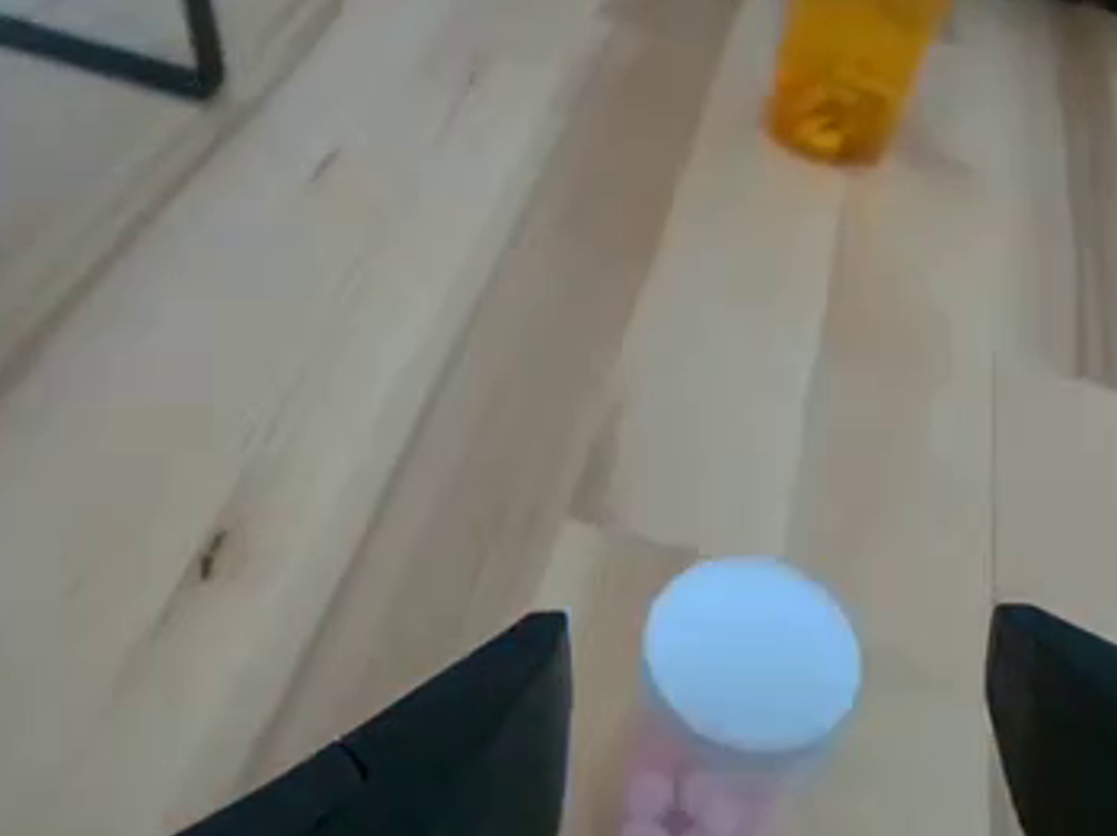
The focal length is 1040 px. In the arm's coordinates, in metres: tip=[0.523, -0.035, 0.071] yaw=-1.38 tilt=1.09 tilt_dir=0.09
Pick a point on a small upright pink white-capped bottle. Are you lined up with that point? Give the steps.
Small upright pink white-capped bottle: pixel (735, 725)
Going straight down, the gripper lands at: (752, 712)
Offset right in the picture ≈ -0.001 m
Offset up in the picture ≈ -0.002 m
Picture right, in the arm's axes = (cos(yaw), sin(yaw)) = (cos(-1.38), sin(-1.38)) = (0.190, -0.982)
Picture up, in the arm's axes = (-sin(yaw), cos(yaw)) = (0.982, 0.190)
Move = offset right · picture right + offset up · picture up = -0.001 · (0.190, -0.982) + (-0.002) · (0.982, 0.190) = (-0.002, 0.001) m
Target = tip + move = (0.523, -0.035) + (-0.002, 0.001) = (0.521, -0.034) m
Length of the move = √((-0.002)² + 0.001²) = 0.002 m
Lined up (within 0.02 m)? 0.002 < 0.02, so yes
